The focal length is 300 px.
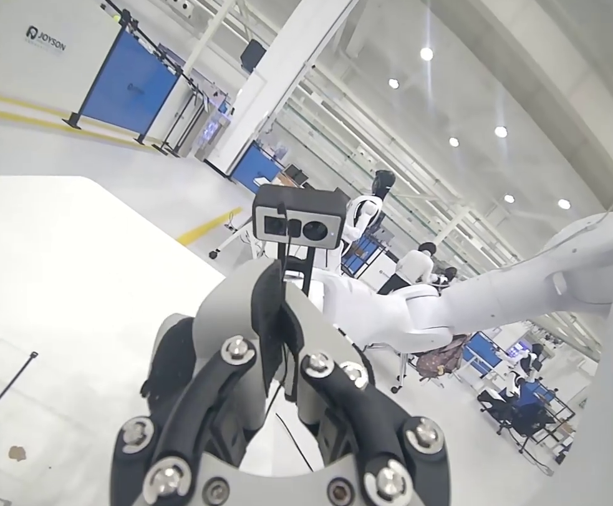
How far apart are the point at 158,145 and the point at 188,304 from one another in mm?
4766

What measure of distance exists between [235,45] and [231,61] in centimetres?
24.4

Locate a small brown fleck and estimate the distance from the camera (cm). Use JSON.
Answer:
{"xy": [16, 452], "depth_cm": 18.7}

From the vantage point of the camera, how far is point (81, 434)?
0.23m

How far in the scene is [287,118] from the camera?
19.521 feet

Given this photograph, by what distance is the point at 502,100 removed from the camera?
14.965 feet

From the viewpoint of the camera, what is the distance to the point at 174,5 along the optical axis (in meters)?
4.40

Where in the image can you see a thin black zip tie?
(289, 244)

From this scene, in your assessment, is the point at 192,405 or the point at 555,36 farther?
the point at 555,36

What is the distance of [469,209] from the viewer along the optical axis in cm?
551.6

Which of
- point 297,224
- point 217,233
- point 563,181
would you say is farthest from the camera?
point 563,181

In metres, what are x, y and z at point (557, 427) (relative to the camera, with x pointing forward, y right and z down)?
(3.848, 3.395, 2.338)

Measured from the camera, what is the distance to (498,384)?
4.22 meters

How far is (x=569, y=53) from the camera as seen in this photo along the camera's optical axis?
3734mm

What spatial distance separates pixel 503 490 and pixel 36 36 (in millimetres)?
5182

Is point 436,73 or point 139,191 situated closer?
point 139,191

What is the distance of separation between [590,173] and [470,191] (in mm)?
1663

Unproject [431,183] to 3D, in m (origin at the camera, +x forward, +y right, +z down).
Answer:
(5.659, 2.221, -1.229)

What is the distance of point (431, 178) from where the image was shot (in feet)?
18.50
